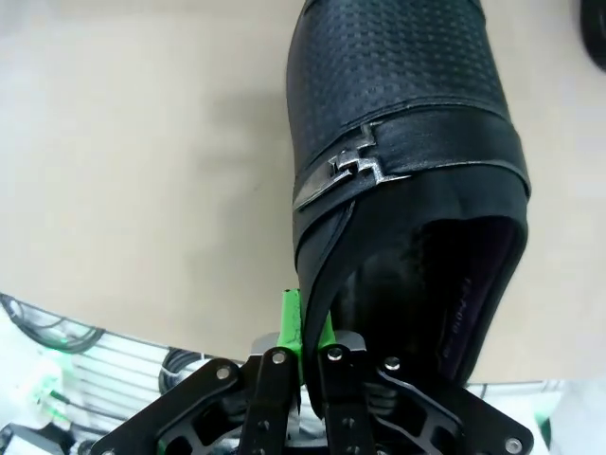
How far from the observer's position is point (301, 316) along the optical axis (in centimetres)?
11.8

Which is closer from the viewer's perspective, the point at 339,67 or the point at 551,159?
the point at 339,67

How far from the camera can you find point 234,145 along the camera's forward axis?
0.20 meters

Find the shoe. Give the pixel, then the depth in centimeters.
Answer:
(398, 114), 9.9 centimeters

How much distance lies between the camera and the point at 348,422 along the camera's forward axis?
7.5 cm

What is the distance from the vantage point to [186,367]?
15.92 inches

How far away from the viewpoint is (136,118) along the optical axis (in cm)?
19.5

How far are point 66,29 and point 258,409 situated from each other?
26.7 centimetres

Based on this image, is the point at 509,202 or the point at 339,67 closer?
the point at 509,202

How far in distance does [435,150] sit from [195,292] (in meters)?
0.19

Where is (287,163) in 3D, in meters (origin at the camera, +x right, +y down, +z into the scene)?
(-0.010, -0.043, 0.204)

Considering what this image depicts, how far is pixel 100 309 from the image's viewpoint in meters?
0.23

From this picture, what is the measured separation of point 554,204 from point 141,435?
0.919 ft

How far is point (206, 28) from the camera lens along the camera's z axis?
0.18m

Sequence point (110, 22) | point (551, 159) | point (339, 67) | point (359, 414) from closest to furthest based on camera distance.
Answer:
1. point (359, 414)
2. point (339, 67)
3. point (110, 22)
4. point (551, 159)

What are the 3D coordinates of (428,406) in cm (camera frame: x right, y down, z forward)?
(3.3, 4.5, 8.0)

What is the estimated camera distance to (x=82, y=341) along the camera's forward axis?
15.83 inches

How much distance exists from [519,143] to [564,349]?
27.3 centimetres
